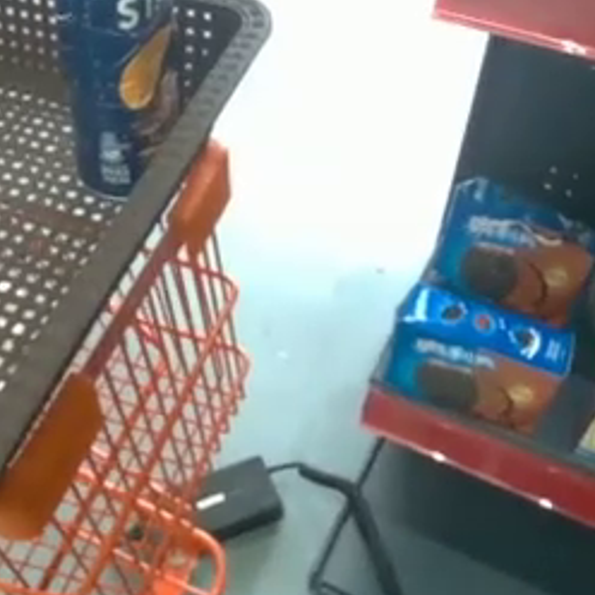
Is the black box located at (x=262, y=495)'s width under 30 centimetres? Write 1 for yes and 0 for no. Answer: 1
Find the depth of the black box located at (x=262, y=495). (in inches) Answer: 44.8 inches
